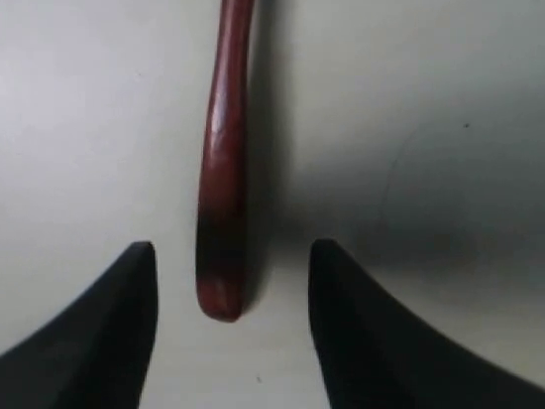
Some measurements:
Query: would 2.4cm of forward travel leave the gripper short of the spoon at (226,145)
A. No
B. Yes
Result: A.
Query: aim check on the spoon at (226,145), tolerance 4.1cm
A. Yes
B. No
Result: A.
